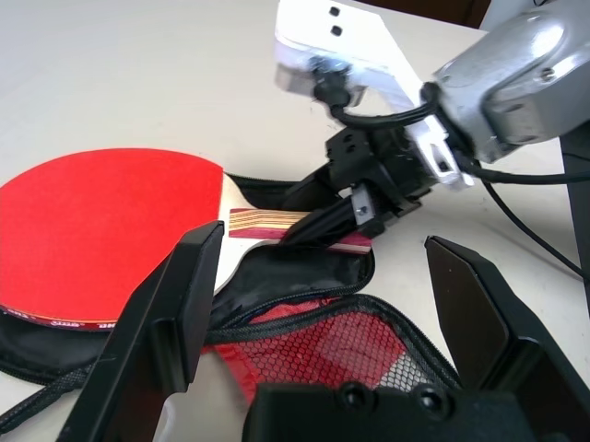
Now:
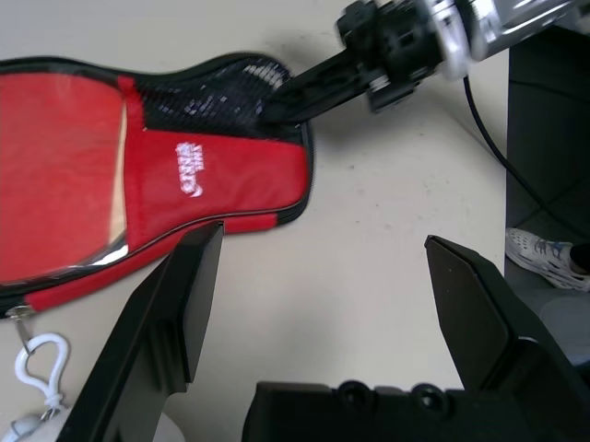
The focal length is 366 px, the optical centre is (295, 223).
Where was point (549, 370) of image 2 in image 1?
on the gripper
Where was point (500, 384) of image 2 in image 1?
on the gripper
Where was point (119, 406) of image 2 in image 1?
on the gripper
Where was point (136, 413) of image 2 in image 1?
on the gripper
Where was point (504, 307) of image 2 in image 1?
on the gripper
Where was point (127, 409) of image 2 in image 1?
on the gripper
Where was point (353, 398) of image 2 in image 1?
on the gripper
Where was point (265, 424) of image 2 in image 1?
on the gripper
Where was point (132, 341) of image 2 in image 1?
on the gripper
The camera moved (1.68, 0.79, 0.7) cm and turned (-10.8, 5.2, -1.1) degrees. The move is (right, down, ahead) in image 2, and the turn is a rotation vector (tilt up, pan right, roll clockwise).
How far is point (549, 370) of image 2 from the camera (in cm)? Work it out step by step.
Match in image 1: it moves with the camera, so can't triangulate
Estimated depth: about 7.2 cm
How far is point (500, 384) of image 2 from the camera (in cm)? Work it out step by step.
Match in image 1: it moves with the camera, so can't triangulate
Estimated depth: about 8.4 cm
